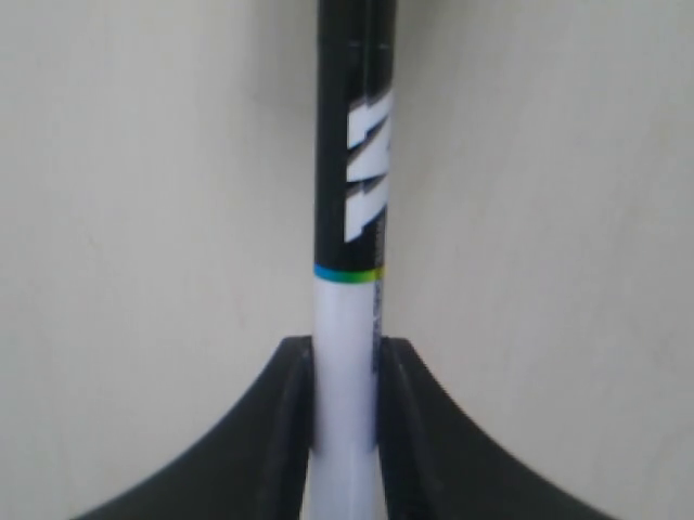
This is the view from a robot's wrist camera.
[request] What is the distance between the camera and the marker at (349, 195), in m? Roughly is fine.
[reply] 0.09
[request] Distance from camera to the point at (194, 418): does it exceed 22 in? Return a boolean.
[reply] False
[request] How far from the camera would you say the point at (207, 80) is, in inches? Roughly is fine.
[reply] 7
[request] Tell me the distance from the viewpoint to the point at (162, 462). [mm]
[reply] 252
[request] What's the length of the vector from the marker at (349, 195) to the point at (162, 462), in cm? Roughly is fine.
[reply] 21
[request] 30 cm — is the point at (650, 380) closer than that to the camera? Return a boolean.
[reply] True
